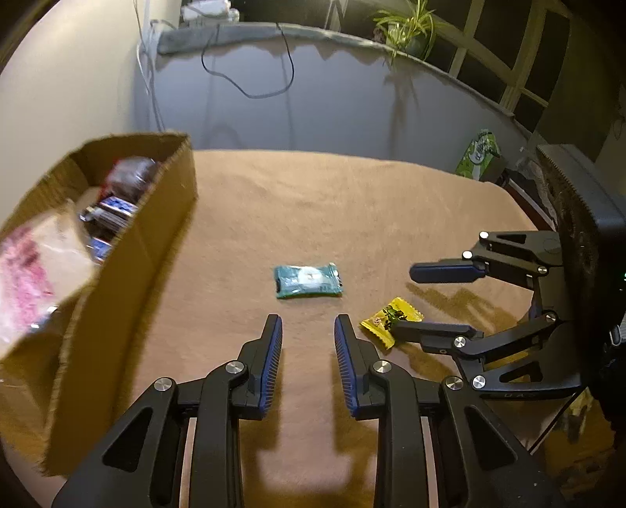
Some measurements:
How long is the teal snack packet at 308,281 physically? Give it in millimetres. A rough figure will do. 43
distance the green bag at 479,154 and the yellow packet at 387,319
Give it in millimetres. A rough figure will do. 829
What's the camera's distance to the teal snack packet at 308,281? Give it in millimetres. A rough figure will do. 156
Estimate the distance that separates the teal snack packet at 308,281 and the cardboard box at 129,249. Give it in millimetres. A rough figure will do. 111
